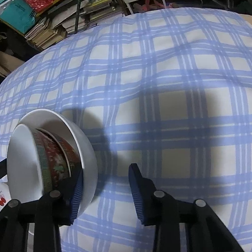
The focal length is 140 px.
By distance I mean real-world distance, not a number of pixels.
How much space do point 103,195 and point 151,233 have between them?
0.071 metres

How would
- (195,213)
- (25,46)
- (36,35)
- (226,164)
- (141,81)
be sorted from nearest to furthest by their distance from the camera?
(195,213) → (226,164) → (141,81) → (36,35) → (25,46)

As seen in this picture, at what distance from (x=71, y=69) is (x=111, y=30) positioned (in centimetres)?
9.9

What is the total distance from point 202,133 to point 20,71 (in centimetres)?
45.7

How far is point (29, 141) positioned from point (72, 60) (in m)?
0.164

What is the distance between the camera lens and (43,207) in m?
0.057

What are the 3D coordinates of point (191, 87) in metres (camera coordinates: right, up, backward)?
(0.071, 0.041, -0.137)

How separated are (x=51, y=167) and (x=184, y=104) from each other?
0.449ft

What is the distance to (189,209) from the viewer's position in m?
0.065

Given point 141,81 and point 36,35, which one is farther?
point 36,35

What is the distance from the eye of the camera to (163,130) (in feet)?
0.461

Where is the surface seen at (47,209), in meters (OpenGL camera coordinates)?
(-0.040, -0.044, -0.057)

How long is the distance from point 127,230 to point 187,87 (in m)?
0.167

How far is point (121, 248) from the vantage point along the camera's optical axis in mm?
119

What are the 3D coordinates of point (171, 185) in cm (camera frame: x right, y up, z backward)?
(4.5, -5.6, -12.5)

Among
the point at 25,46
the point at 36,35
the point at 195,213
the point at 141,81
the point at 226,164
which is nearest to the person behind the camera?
the point at 195,213

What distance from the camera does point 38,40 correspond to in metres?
0.719

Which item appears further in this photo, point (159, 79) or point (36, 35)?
point (36, 35)

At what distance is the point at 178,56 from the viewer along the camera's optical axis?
153 mm

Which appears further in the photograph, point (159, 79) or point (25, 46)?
point (25, 46)

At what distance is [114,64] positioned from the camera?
0.192m

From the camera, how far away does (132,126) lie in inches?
6.02

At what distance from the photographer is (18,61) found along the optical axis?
2.472 ft
